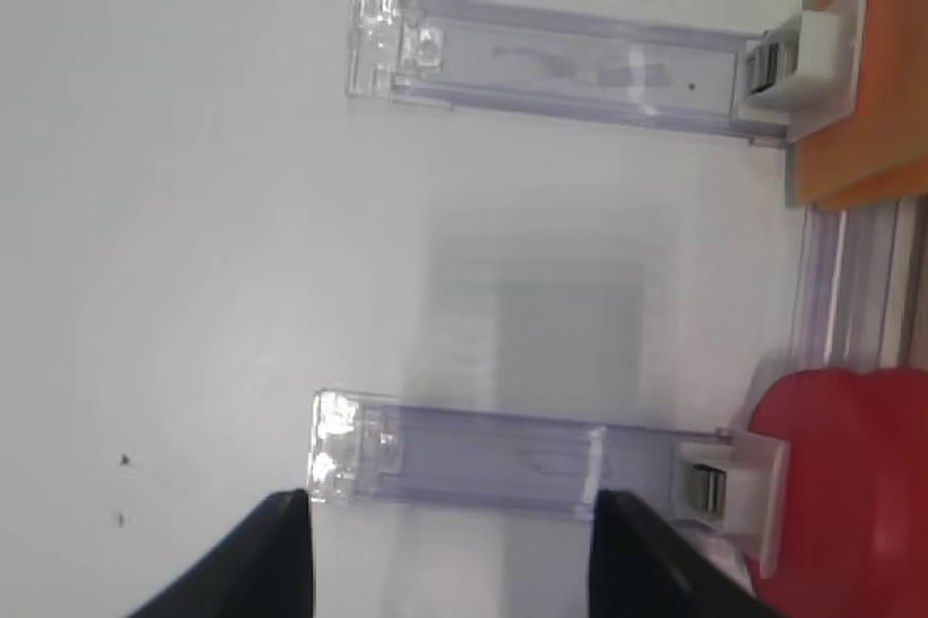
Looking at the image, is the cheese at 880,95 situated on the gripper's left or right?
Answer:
Going by the photo, right.
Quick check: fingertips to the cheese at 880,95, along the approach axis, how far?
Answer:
Estimated 12.5 cm.
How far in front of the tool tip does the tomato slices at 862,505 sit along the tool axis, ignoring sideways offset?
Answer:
Approx. 6.5 cm.
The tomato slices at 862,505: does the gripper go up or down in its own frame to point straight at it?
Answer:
You'd move down.
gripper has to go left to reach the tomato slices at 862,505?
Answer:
Nope
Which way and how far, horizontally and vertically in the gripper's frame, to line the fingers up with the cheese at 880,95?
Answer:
Move the gripper 12.2 cm to the right and 5.5 cm up.
